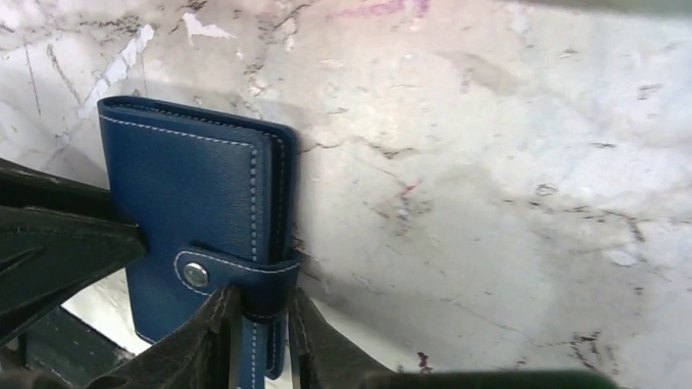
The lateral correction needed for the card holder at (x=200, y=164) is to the left.
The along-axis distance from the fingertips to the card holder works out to 0.026 metres.
